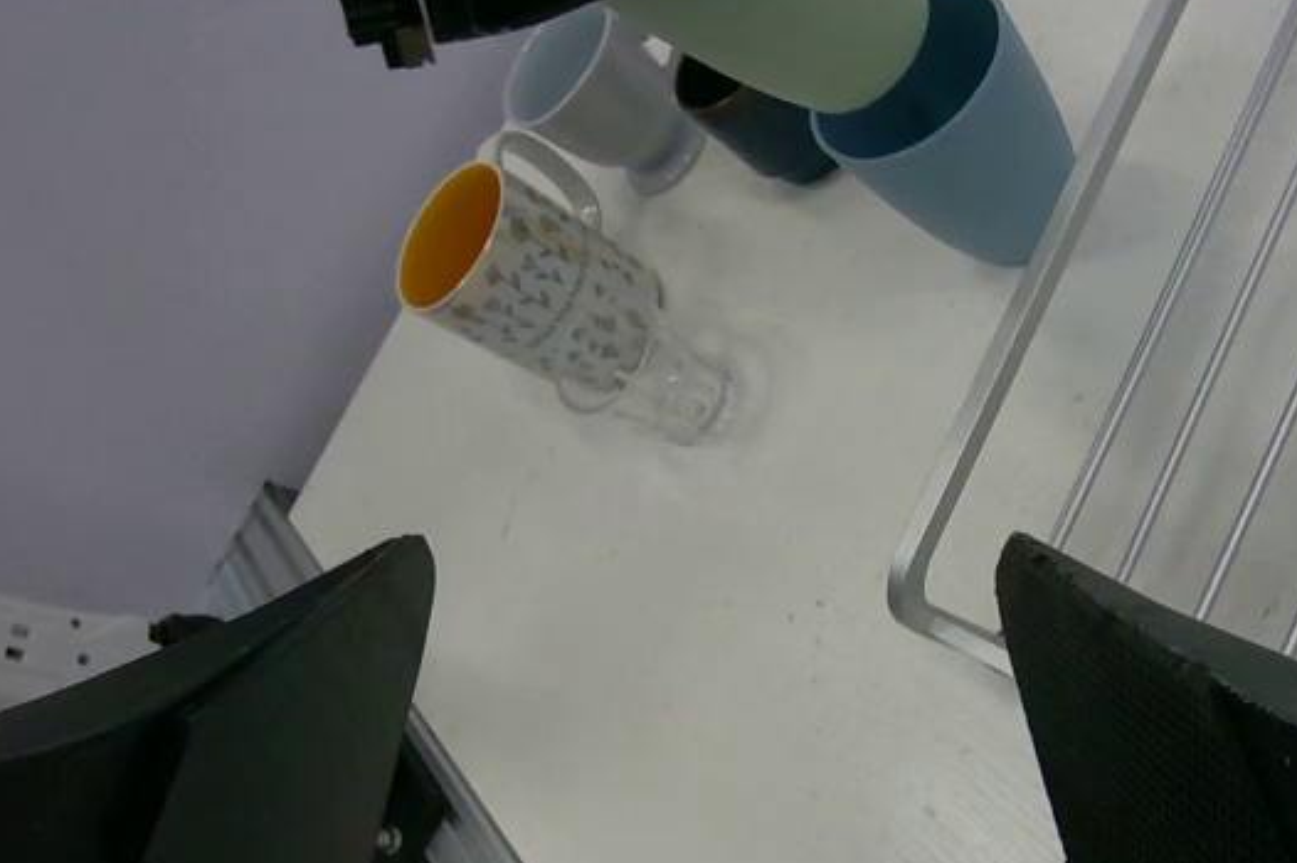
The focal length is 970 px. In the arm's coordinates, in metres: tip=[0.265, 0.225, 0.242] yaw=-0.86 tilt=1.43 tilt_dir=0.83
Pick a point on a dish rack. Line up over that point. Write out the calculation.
Dish rack: at (1280, 474)
Where the gripper would land: (1182, 754)
Error right in the picture: about 0.051 m
Error up in the picture: about 0.082 m
Picture right, in the arm's axes = (cos(yaw), sin(yaw)) = (cos(-0.86), sin(-0.86)) = (0.652, -0.758)
Picture up, in the arm's axes = (-sin(yaw), cos(yaw)) = (0.758, 0.652)
Move = error right * picture right + error up * picture up = 0.051 * (0.652, -0.758) + 0.082 * (0.758, 0.652) = (0.095, 0.015) m
Target = tip + move = (0.265, 0.225) + (0.095, 0.015) = (0.360, 0.240) m
Distance to move = sqrt(0.095^2 + 0.015^2) = 0.096 m
Lined up already (within 0.02 m)? 0.096 >= 0.02, so no
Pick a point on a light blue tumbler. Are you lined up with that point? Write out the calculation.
Light blue tumbler: at (962, 146)
Where the gripper would land: (1182, 754)
Error right in the picture: about 0.000 m
Error up in the picture: about 0.185 m
Picture right, in the arm's axes = (cos(yaw), sin(yaw)) = (cos(-0.86), sin(-0.86)) = (0.652, -0.758)
Picture up, in the arm's axes = (-sin(yaw), cos(yaw)) = (0.758, 0.652)
Move = error right * picture right + error up * picture up = 0.000 * (0.652, -0.758) + 0.185 * (0.758, 0.652) = (0.140, 0.121) m
Target = tip + move = (0.265, 0.225) + (0.140, 0.121) = (0.405, 0.346) m
Distance to move = sqrt(0.140^2 + 0.121^2) = 0.185 m
Lined up (within 0.02 m)? 0.185 >= 0.02, so no
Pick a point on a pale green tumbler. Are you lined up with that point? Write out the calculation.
Pale green tumbler: at (814, 18)
Where the gripper would land: (1182, 754)
Error right in the picture: about -0.006 m
Error up in the picture: about 0.177 m
Picture right, in the arm's axes = (cos(yaw), sin(yaw)) = (cos(-0.86), sin(-0.86)) = (0.652, -0.758)
Picture up, in the arm's axes = (-sin(yaw), cos(yaw)) = (0.758, 0.652)
Move = error right * picture right + error up * picture up = -0.006 * (0.652, -0.758) + 0.177 * (0.758, 0.652) = (0.130, 0.120) m
Target = tip + move = (0.265, 0.225) + (0.130, 0.120) = (0.395, 0.345) m
Distance to move = sqrt(0.130^2 + 0.120^2) = 0.177 m
Lined up (within 0.02 m)? 0.177 >= 0.02, so no
